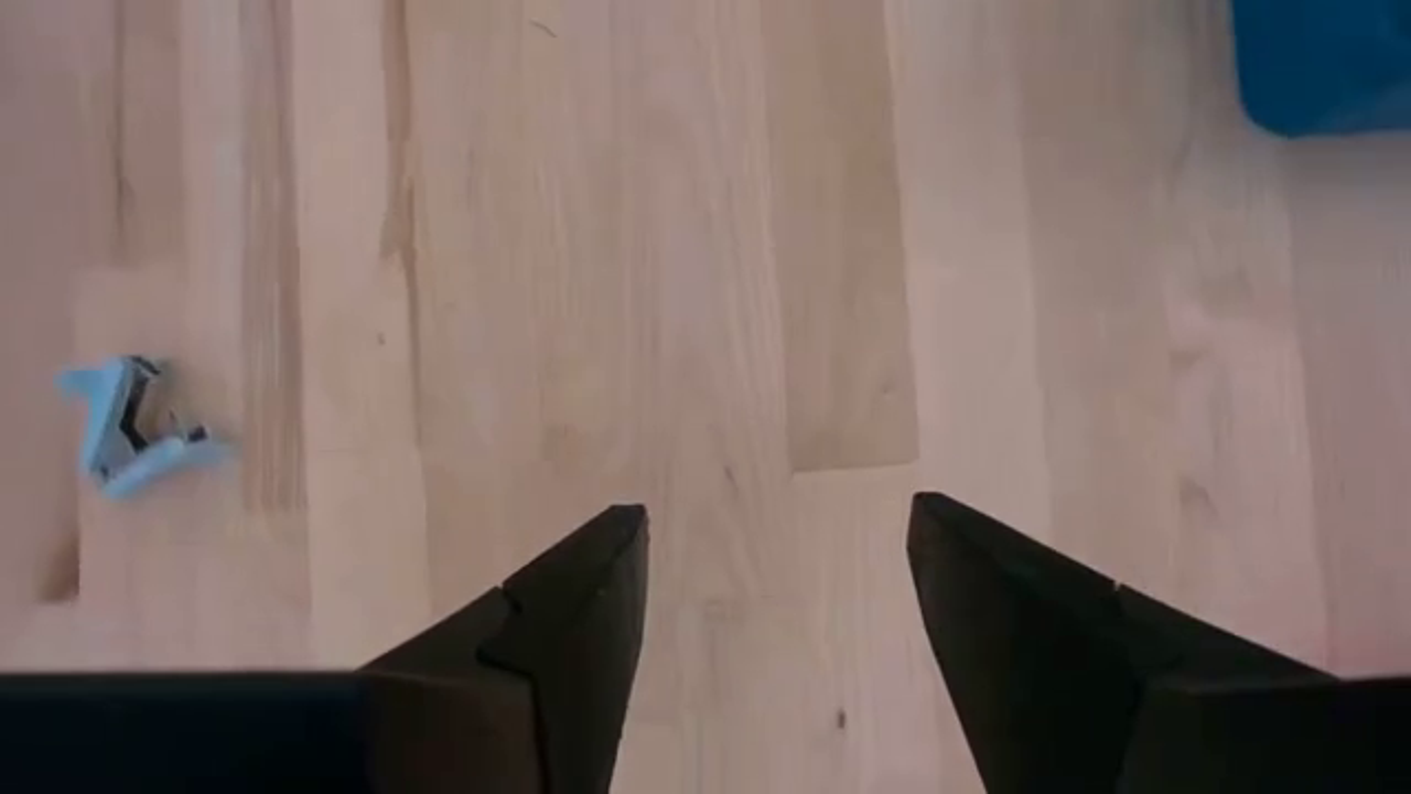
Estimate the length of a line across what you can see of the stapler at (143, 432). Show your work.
Real size ≈ 4.5 cm
Edges: (115, 359), (161, 476)
Size in pixels = √((161 − 115)² + (476 − 359)²) = 126 px
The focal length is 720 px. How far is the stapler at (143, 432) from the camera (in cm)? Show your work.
Depth = focal length × real size ÷ size in pixels = 720 × 4.5 ÷ 126 = 25.7 cm
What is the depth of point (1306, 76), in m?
0.232
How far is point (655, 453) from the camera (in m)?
0.269
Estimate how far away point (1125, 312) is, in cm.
26.3
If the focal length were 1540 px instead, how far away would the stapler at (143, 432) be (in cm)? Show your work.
Depth = focal length × real size ÷ size in pixels = 1540 × 4.5 ÷ 126 = 55.0 cm
